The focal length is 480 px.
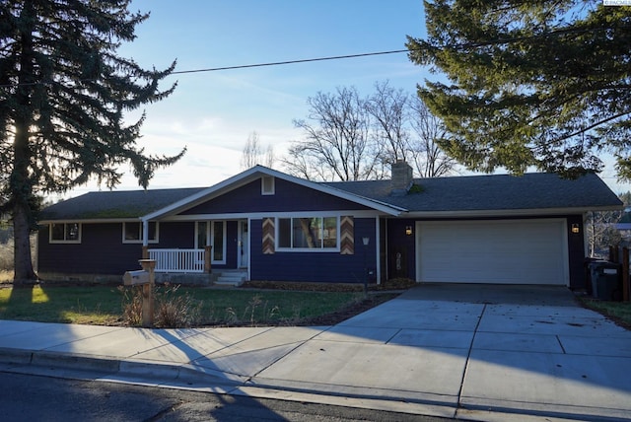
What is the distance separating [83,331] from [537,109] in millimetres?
10946

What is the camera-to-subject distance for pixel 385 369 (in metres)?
6.27

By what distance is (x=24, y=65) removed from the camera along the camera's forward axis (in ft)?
63.0

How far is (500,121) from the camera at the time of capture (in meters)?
11.6

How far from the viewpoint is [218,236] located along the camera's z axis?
20.3m

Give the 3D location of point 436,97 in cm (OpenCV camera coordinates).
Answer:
(308, -290, 1235)

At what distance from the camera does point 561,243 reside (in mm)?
16125

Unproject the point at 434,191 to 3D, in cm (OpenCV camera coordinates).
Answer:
(462, -75, 1884)

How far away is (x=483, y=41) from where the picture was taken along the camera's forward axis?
35.6ft

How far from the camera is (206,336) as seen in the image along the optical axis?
8391 millimetres

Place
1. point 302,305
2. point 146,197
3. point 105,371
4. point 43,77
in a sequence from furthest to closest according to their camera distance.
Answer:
point 146,197, point 43,77, point 302,305, point 105,371

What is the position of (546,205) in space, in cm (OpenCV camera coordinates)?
(725, -17, 1520)

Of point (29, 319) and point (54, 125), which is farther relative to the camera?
point (54, 125)

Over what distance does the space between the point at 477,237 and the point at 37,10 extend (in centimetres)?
1917

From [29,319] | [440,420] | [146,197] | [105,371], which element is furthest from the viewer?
[146,197]

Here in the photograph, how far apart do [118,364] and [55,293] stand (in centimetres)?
1156

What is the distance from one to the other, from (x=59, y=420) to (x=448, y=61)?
1001 cm

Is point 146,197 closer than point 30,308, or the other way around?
point 30,308

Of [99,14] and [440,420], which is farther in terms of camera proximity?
[99,14]

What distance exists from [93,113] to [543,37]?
1728 centimetres

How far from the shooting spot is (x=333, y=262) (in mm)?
17062

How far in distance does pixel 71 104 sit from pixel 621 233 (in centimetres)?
4298

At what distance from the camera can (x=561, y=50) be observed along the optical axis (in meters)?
9.86
